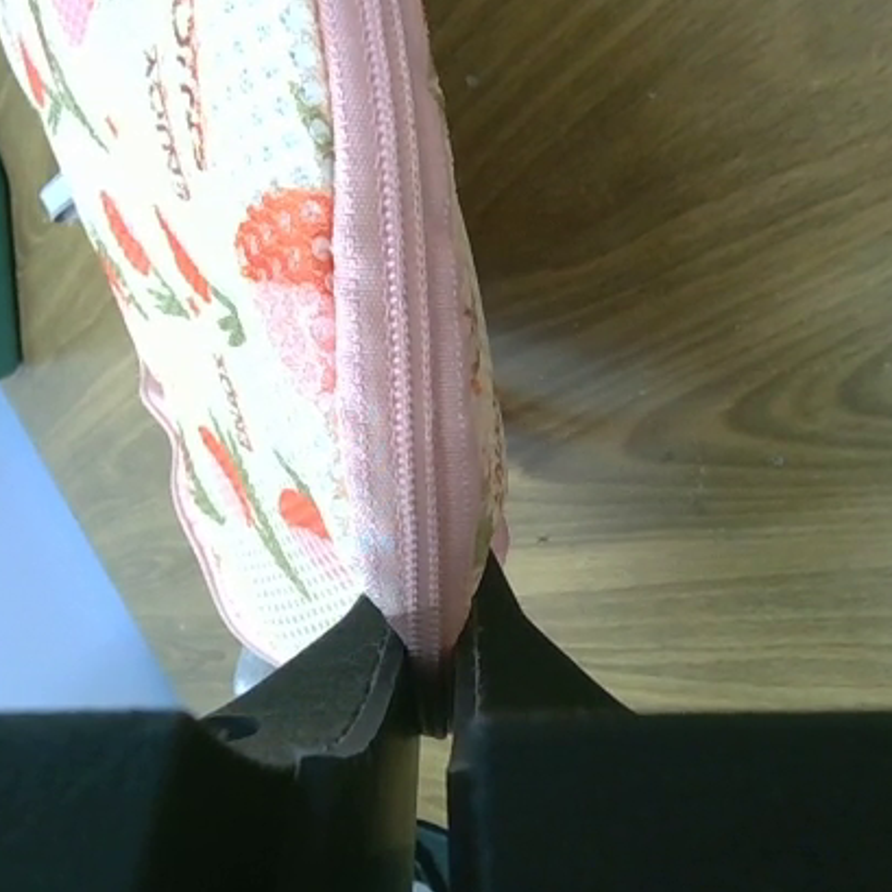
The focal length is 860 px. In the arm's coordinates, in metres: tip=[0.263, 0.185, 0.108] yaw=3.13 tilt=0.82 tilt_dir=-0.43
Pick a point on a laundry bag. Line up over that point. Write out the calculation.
Laundry bag: at (227, 79)
Going straight down, the gripper lands at: (729, 380)
Error right in the picture ≈ -0.032 m
Error up in the picture ≈ 0.077 m
Picture right, in the arm's axes = (cos(yaw), sin(yaw)) = (cos(3.13), sin(3.13)) = (-1.000, 0.012)
Picture up, in the arm's axes = (-sin(yaw), cos(yaw)) = (-0.012, -1.000)
Move = error right · picture right + error up · picture up = -0.032 · (-1.000, 0.012) + 0.077 · (-0.012, -1.000) = (0.031, -0.077) m
New position = tip + move = (0.263, 0.185) + (0.031, -0.077) = (0.294, 0.108) m
Length of the move = √(0.031² + (-0.077)²) = 0.083 m
Lined up already (within 0.02 m)? 0.083 ≥ 0.02, so no
